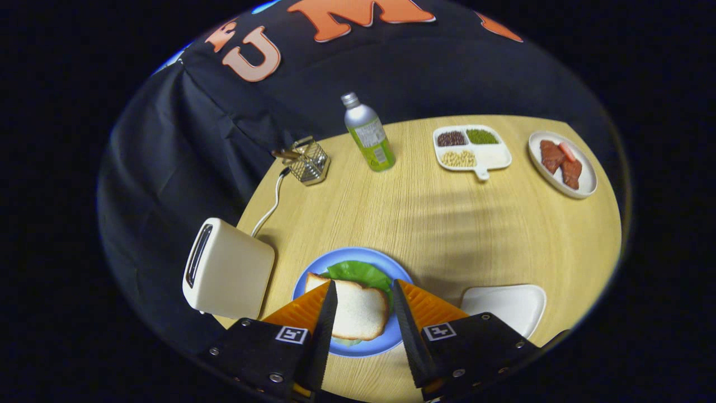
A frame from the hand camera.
Relative to the camera, the blue plate near (391, 336) sits at a depth of 0.187 meters.
The z-distance from the camera to the cream toaster near (226, 271) is 0.241 meters.
Checking the bread slice near (358, 310) against the leafy greens near (358, 272), the farther from the camera turns out to be the leafy greens.
Depth comparison of the spot at pixel (213, 215) and the green label near (369, 134): the farther is the spot at pixel (213, 215).
The round wooden table near (447, 224) lies at roughly 0.266 meters from the camera.
The vector from the bread slice near (358, 310) to the blue plate near (391, 336) has a length of 0.065 meters.
The camera is separated from the spot at pixel (438, 225) by 0.273 meters.
In camera coordinates, the spot at pixel (359, 321) has a depth of 0.199 meters.
